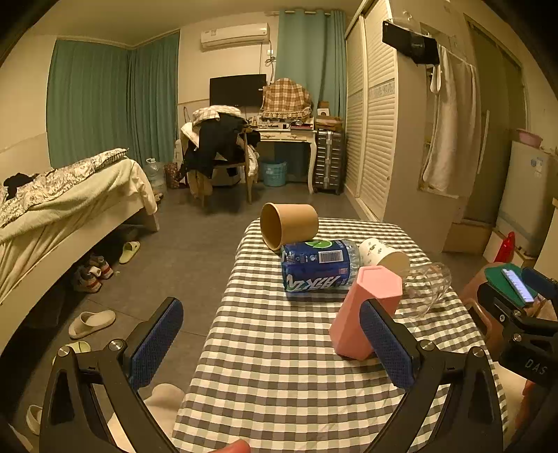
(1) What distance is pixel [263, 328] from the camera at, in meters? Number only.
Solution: 0.25
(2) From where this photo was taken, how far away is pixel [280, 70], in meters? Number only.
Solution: 2.09
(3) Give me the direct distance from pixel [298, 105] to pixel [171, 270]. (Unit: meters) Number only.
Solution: 2.23
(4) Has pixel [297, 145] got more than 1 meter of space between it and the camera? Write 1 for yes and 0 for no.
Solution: 1
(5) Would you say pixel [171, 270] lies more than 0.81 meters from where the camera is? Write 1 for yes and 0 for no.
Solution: 1
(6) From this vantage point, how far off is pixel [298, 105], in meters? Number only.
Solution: 2.17
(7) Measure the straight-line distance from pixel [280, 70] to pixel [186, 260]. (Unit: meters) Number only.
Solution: 2.48
